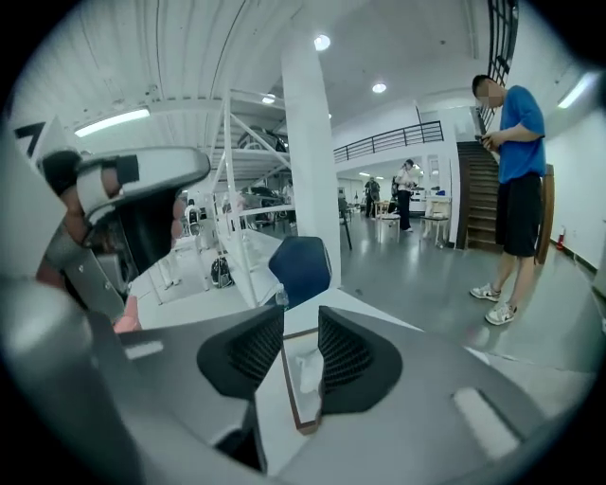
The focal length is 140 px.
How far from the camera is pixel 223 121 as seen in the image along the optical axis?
0.944m

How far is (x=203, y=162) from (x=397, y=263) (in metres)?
1.878

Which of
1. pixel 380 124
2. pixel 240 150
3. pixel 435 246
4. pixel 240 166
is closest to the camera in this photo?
pixel 240 150

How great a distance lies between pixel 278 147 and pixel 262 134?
16.5cm

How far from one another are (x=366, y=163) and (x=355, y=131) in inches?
59.76

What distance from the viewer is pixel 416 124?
3.234 m

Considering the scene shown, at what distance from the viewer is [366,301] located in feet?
3.398

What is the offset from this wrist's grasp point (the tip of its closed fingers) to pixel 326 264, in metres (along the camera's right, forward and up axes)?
(0.133, 0.661, -0.099)

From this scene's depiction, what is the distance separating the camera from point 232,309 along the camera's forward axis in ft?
4.681

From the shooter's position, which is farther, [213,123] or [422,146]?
[422,146]

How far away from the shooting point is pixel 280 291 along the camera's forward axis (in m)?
0.682

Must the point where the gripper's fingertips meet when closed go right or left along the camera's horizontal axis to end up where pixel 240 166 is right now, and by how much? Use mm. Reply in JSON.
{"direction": "left", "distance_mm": 553}

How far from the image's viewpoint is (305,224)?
1014 millimetres

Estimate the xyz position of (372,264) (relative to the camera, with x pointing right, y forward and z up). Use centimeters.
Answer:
(82.7, 158.8, -33.0)

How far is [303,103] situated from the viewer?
75.6cm

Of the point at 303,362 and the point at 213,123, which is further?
the point at 213,123

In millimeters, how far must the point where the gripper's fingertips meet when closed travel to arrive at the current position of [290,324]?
403

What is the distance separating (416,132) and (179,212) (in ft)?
20.157

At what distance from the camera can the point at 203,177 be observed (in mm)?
107

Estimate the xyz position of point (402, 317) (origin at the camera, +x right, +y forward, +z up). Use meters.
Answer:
(0.694, 0.798, -0.563)

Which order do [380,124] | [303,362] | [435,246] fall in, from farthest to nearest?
[380,124]
[435,246]
[303,362]

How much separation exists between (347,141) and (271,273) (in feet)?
21.146

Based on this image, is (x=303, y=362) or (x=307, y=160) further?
(x=307, y=160)

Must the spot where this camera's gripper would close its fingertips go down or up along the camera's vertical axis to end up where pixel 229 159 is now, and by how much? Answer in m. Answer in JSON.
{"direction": "up", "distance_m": 0.534}

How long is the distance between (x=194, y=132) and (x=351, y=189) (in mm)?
5366

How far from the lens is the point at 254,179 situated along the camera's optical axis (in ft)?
5.941

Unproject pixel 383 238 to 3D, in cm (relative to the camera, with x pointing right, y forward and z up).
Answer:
(145.5, 240.6, -2.1)
